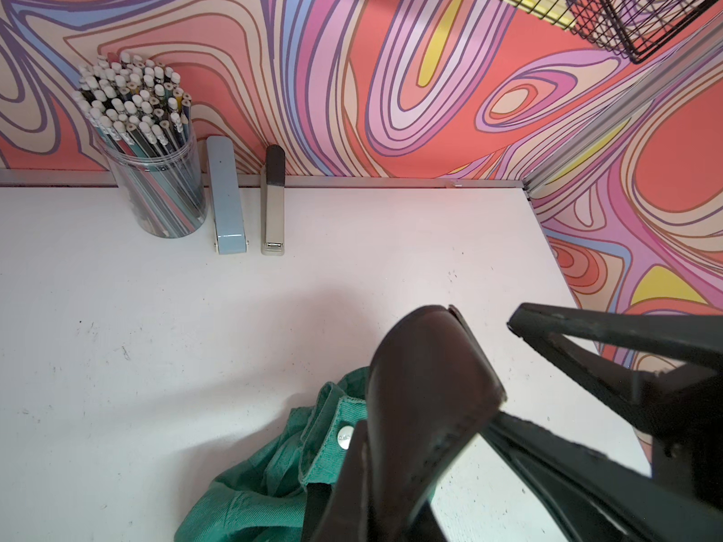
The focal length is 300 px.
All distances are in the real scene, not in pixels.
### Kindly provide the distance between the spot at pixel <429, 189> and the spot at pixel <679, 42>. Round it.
Around 46 centimeters.

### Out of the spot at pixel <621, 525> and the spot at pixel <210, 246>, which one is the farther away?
The spot at pixel <210, 246>.

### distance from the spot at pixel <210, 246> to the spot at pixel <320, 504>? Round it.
Around 32 centimeters.

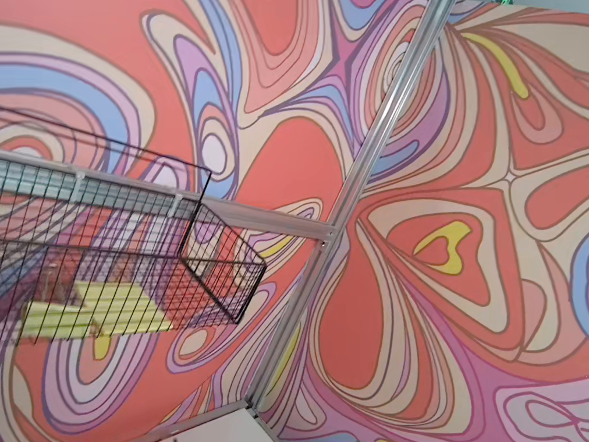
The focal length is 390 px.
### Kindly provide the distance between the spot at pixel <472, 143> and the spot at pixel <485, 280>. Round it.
Around 24 centimeters.

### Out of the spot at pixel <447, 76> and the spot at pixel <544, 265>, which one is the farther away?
The spot at pixel <447, 76>.

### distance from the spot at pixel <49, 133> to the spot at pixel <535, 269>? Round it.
Around 73 centimeters.

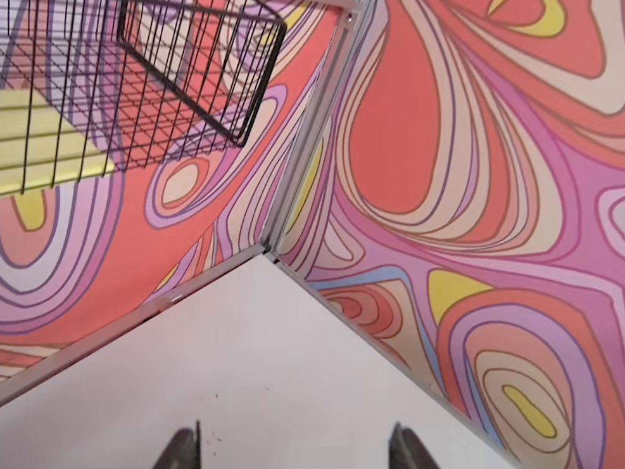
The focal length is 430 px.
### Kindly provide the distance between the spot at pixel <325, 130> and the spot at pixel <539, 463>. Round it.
Around 61 centimeters.

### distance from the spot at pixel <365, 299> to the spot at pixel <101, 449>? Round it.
Around 49 centimeters.

